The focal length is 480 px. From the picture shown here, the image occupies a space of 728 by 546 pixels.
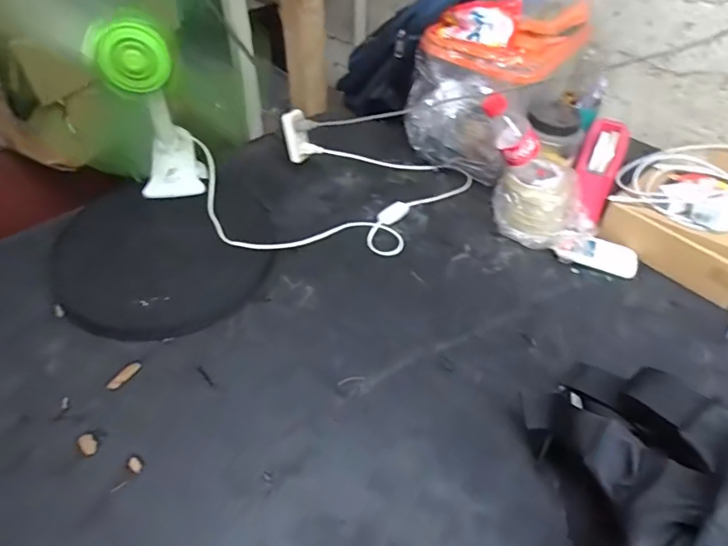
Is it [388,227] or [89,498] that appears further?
[388,227]

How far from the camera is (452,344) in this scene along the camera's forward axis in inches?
23.56

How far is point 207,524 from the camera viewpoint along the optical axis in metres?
0.457

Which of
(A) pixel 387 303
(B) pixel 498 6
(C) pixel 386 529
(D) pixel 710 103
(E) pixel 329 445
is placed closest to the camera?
(C) pixel 386 529

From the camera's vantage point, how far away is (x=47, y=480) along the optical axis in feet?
1.579

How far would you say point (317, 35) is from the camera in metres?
1.082

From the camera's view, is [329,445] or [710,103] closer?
[329,445]

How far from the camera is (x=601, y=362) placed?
0.594 metres

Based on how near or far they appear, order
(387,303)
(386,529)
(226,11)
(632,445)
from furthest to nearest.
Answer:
(226,11)
(387,303)
(386,529)
(632,445)

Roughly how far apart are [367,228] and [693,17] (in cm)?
72.3

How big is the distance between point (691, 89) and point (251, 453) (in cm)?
102.7

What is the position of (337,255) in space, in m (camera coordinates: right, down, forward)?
(-0.038, -0.025, 0.709)

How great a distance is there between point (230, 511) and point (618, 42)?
1.050 meters

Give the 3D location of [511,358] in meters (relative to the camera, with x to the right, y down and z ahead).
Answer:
(0.179, 0.104, 0.576)

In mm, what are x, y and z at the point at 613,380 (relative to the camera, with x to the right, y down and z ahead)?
(256, 110, 481)

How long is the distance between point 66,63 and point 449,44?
0.868m

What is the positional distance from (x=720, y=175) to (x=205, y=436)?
82.1 centimetres

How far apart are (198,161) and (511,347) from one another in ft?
1.815

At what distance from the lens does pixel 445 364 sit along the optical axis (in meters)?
0.580

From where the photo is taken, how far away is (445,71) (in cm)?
76.0

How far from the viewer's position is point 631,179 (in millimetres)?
731

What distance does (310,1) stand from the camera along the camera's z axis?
3.318 ft

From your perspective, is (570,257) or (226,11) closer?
(570,257)
